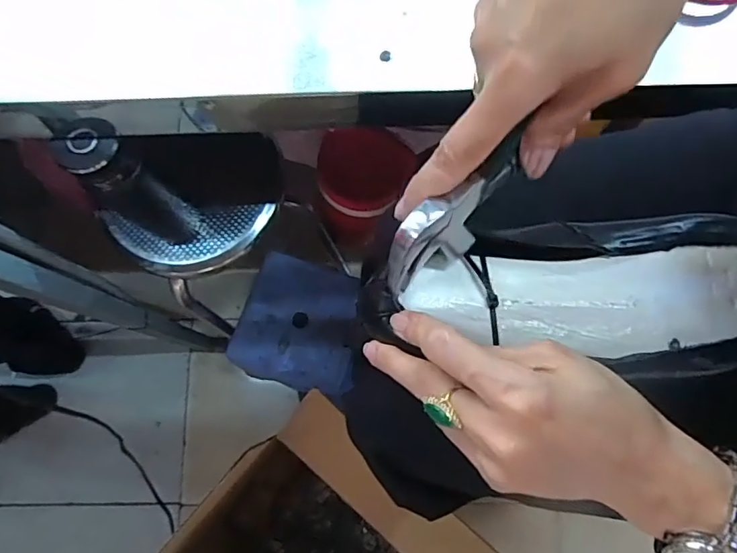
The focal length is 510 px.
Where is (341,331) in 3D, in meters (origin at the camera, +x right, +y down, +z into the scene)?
(-0.050, 0.100, 0.932)

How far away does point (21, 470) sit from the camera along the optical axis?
3.790 ft

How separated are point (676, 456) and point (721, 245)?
13.3cm

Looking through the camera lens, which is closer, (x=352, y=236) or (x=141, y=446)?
(x=352, y=236)

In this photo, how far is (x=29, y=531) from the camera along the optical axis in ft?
3.678

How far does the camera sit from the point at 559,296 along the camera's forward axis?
274 mm

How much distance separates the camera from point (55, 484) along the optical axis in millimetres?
1134

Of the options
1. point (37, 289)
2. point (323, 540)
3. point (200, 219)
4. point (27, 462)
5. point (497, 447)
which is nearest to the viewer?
point (497, 447)

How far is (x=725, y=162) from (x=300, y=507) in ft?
3.222

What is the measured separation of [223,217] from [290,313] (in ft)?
0.853

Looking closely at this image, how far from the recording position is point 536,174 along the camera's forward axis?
0.245 m

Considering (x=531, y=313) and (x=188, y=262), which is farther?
(x=188, y=262)

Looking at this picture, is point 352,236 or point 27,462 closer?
point 352,236

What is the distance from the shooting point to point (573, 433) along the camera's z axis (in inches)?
8.06

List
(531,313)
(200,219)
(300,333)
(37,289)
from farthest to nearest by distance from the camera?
(300,333) → (200,219) → (37,289) → (531,313)

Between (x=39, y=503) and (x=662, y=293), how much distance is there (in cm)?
129.8

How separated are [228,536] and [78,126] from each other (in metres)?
0.896

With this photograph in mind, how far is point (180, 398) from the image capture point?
1159 mm

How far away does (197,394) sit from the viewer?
1154mm

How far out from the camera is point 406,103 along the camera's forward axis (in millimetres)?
457

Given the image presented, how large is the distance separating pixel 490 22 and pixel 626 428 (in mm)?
173

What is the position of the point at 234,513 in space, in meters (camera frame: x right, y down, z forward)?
(-0.283, 0.501, 1.080)

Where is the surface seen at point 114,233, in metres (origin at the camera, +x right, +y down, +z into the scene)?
(-0.354, -0.059, 0.712)
